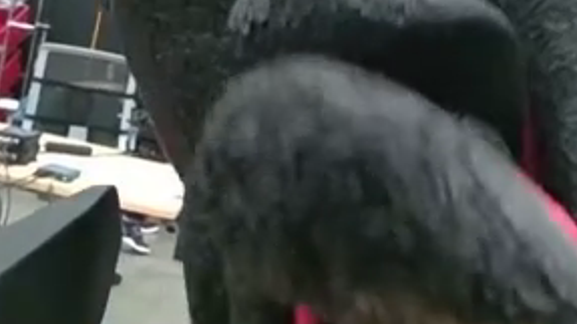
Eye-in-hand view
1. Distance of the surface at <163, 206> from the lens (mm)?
2045
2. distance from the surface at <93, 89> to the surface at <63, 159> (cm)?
92.0
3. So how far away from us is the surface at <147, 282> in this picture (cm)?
347.0
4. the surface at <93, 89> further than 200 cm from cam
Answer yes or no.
yes
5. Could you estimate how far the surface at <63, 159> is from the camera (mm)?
2306
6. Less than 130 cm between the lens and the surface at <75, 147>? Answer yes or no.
no
